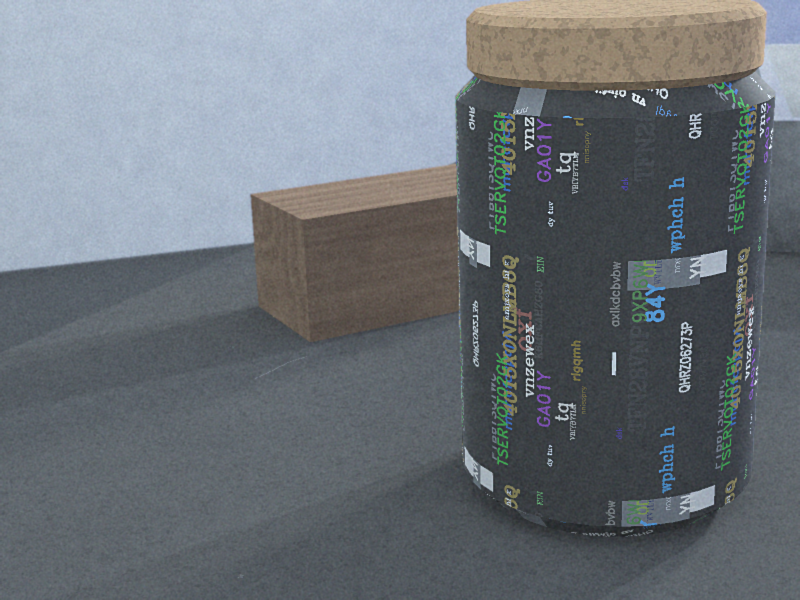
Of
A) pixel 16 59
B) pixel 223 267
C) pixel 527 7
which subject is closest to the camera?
pixel 527 7

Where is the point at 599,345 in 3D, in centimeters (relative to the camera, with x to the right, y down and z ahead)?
(4.4, 1.0, 26.1)

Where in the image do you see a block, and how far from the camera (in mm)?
(358, 251), 418 mm

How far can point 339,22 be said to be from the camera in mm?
3978

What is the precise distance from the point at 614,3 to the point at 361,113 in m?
3.86

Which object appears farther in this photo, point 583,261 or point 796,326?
point 796,326

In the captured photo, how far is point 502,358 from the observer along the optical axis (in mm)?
275

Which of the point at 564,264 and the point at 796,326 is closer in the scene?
the point at 564,264

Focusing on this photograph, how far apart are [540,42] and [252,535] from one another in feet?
0.45

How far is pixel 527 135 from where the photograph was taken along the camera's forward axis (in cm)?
25.3

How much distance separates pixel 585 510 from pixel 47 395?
7.48 inches

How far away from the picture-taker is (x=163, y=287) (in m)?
0.49

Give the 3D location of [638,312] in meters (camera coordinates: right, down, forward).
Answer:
(0.052, 0.003, 0.257)

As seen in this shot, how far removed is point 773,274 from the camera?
475mm

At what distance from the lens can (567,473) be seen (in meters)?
0.27

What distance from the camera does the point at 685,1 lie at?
27.7cm

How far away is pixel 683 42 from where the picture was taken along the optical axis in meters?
0.24
